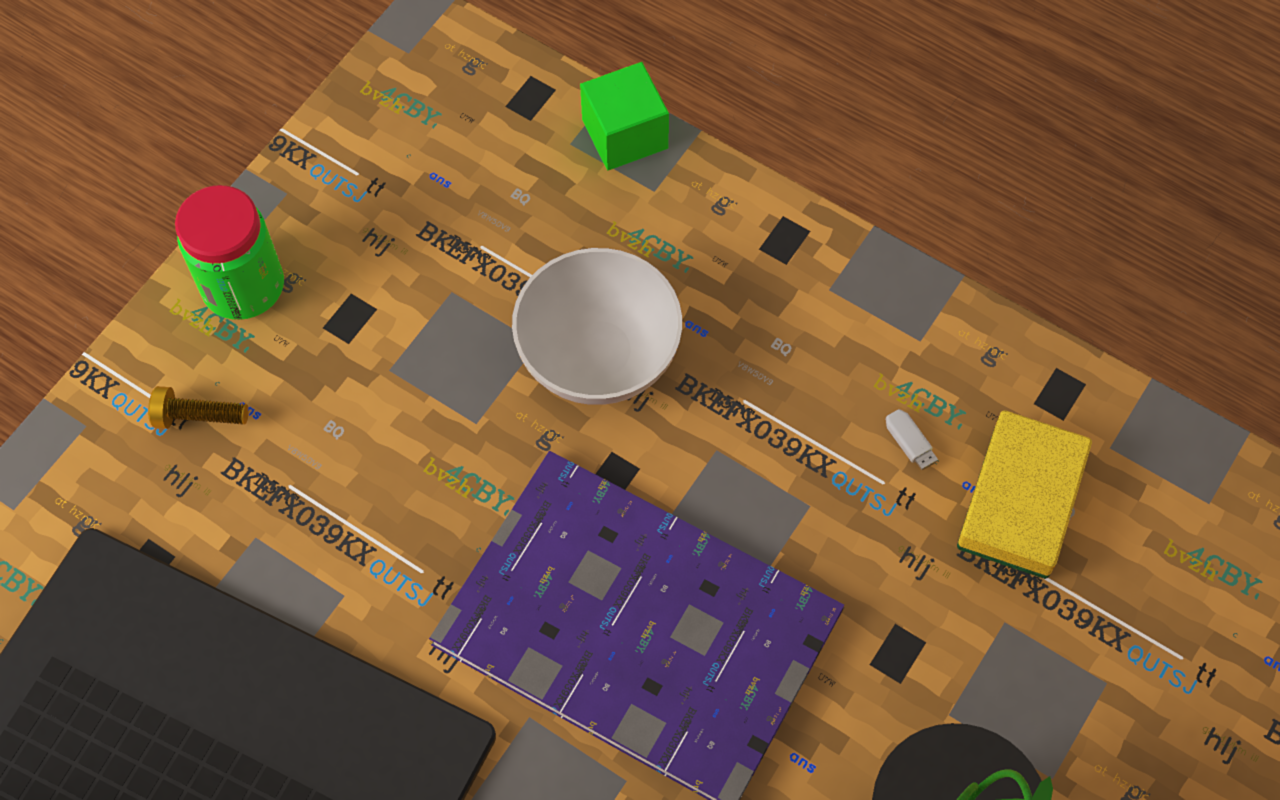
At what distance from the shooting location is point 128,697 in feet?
4.092

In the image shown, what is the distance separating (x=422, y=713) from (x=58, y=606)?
26.7cm

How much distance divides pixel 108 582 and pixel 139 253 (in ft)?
3.700

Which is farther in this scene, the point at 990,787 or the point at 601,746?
the point at 601,746

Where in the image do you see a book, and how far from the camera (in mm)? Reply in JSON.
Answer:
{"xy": [638, 628], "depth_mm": 1265}

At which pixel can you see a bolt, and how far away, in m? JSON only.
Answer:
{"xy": [191, 409], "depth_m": 1.330}

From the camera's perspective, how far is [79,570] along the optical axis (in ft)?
4.224

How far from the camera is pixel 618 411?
53.19 inches

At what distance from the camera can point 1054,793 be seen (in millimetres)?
1230

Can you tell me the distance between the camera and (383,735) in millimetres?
1237

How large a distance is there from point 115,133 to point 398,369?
3.958 feet

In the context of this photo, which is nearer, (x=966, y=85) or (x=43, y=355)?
(x=43, y=355)

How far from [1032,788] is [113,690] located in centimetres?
61.0

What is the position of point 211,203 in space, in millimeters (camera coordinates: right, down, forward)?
(-305, -140, 1312)

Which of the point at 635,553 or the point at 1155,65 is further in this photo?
the point at 1155,65

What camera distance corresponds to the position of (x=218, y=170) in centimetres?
238.7

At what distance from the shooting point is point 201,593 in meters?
1.280

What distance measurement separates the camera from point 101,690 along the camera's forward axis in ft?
4.099

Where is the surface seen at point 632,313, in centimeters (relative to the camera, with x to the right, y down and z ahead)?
(-0.6, -6.5, 137.6)
